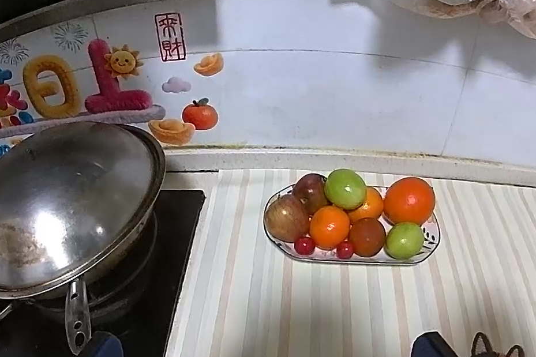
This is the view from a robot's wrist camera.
In Hebrew reading order, which of the big orange @ 409,202 or the reddish apple would be read first?
=> the big orange
Of the big orange @ 409,202 and the reddish apple, how many sit further right in the photo than the reddish apple: none or one?
=> one
Which vertical line of a 3x3 composition grid lies farther from the lidded steel pan @ 60,208: right or left?
=> right
